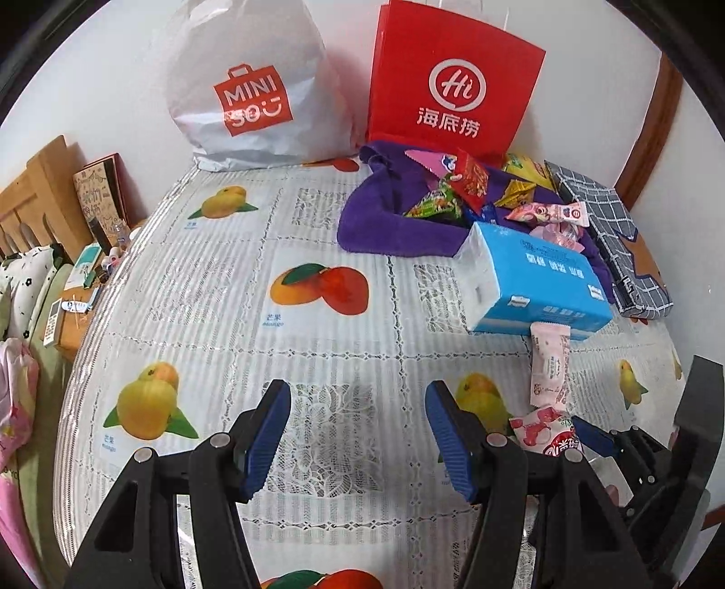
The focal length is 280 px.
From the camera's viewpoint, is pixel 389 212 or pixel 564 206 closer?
pixel 389 212

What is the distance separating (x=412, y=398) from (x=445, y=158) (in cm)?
27.2

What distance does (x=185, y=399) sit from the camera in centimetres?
16.3

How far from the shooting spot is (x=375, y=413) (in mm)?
177

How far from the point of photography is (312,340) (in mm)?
202

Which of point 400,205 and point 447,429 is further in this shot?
point 400,205

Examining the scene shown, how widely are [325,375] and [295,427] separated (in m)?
0.042

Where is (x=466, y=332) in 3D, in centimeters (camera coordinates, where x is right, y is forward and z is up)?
(9.1, 22.2, -1.5)

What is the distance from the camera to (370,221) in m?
0.243

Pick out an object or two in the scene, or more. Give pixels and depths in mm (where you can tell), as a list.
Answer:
- fruit-print lace tablecloth (227, 290)
- purple towel (376, 218): 241 mm
- red paper bag (453, 77)

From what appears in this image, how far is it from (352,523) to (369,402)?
0.271 ft

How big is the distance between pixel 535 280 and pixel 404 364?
4.91 inches

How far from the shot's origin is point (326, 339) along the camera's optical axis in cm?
20.4

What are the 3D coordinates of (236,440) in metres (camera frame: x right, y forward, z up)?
(-0.037, 0.074, -0.039)

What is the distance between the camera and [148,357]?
0.574ft

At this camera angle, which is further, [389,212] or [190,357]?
[389,212]

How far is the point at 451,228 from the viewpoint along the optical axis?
243 mm

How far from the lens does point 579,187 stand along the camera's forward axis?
38.3 cm
